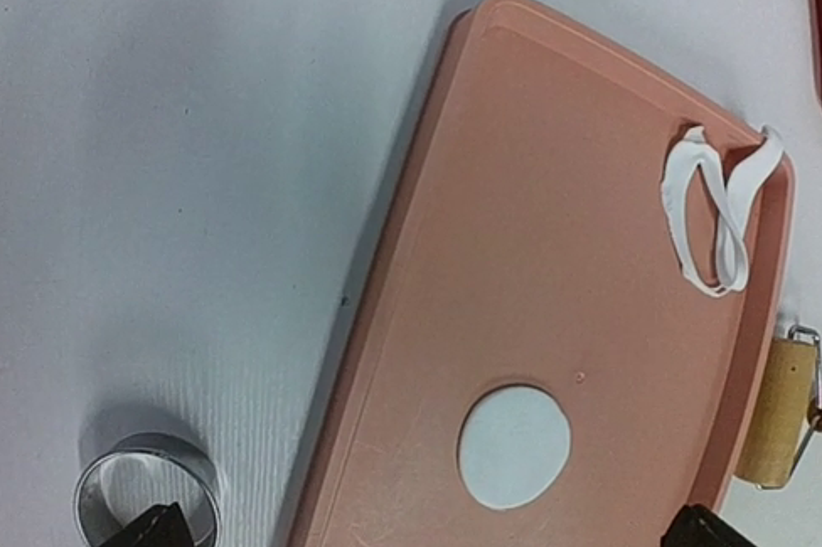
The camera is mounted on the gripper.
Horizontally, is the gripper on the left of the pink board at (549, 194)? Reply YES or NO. YES.
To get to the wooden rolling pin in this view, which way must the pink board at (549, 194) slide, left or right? Right.
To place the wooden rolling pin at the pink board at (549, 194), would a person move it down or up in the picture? Up.
